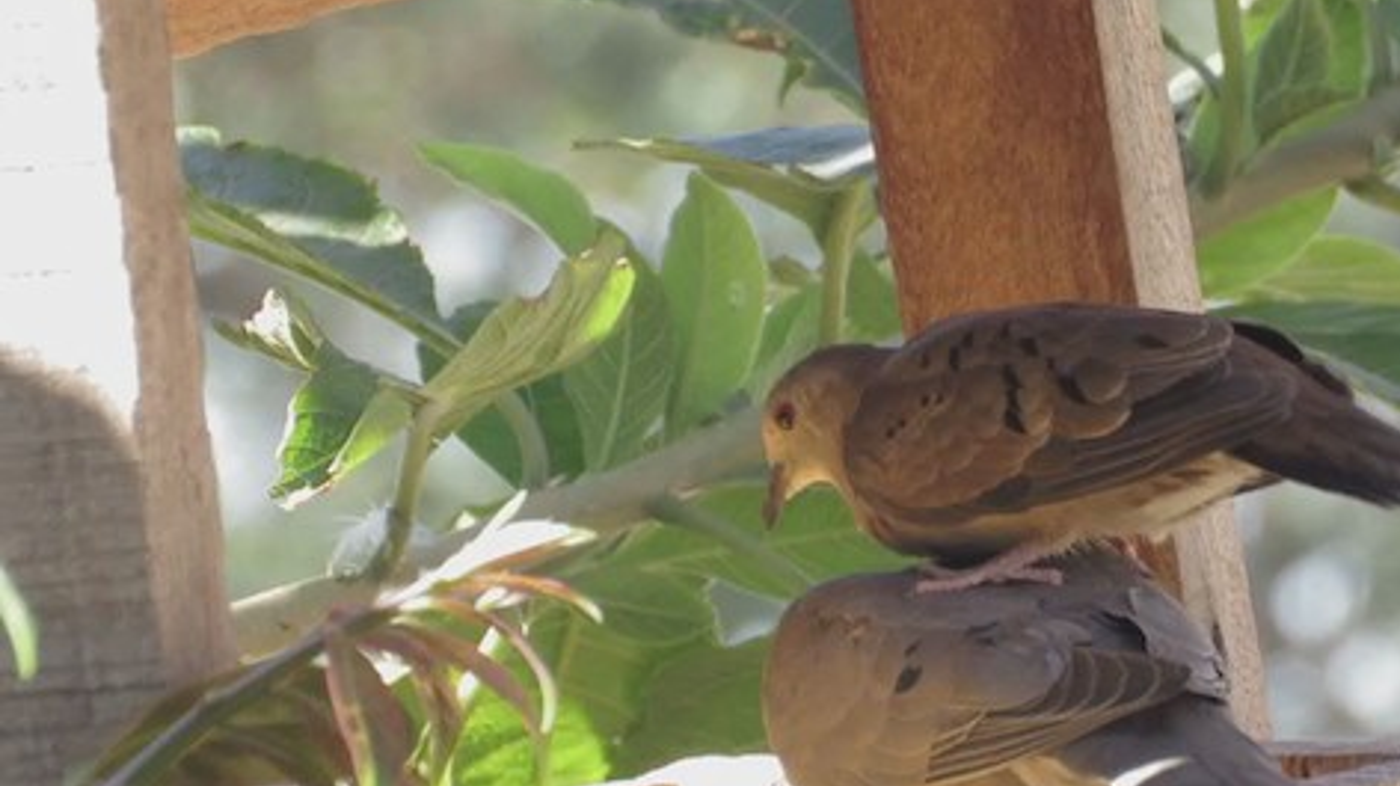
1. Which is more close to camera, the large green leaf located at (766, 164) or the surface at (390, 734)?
surface at (390, 734)
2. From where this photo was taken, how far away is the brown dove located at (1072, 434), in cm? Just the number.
112.5
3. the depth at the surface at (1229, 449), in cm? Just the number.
111.3
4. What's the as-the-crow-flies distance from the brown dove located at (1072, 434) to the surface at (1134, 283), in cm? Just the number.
8.2
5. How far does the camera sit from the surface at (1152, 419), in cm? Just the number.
111.0
